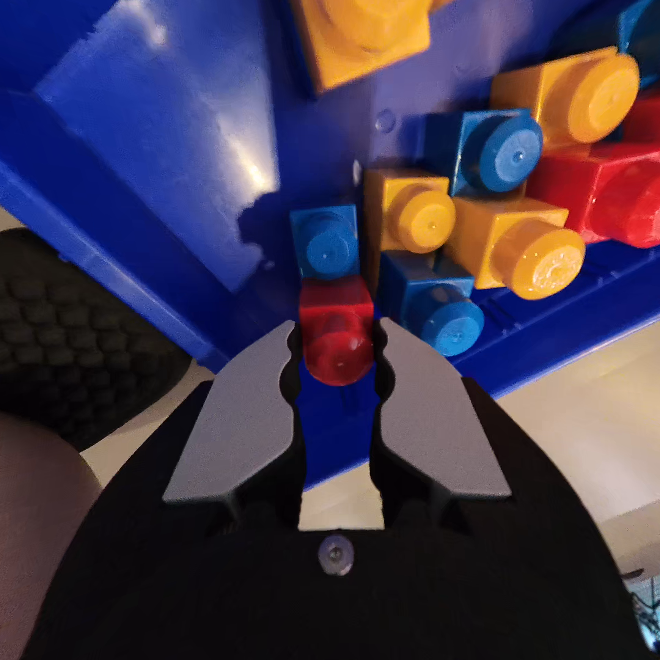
The camera sees pixel x=582, y=129 at a depth of 121mm.
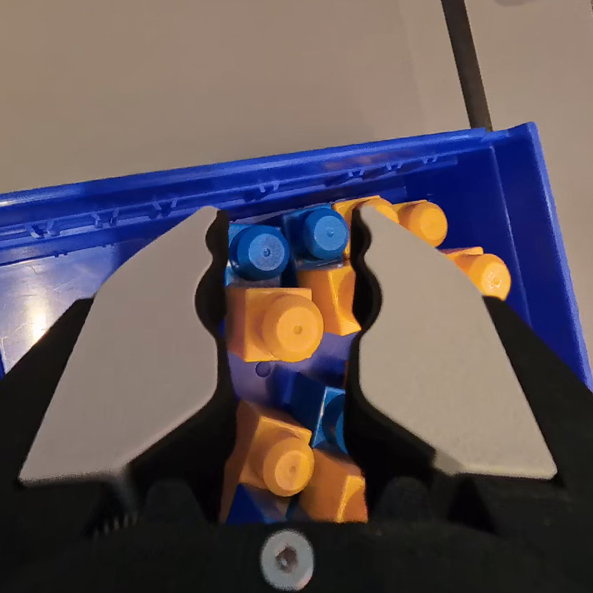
The camera sees pixel x=331, y=15 at a depth of 293mm.
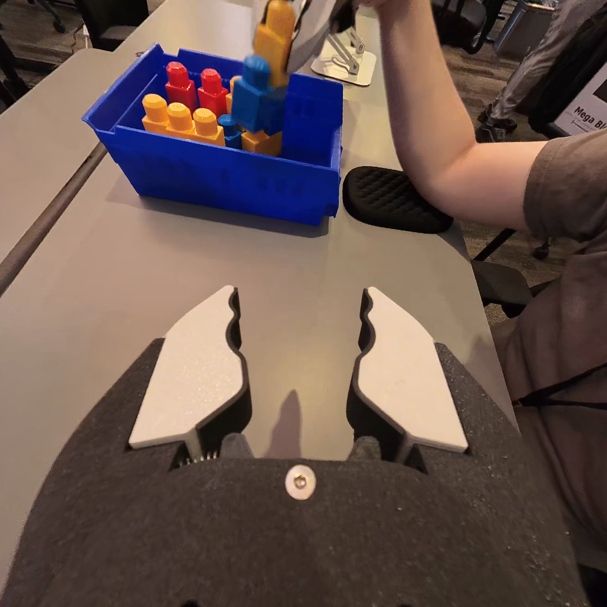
The camera sees pixel x=539, y=379 at a depth of 311mm.
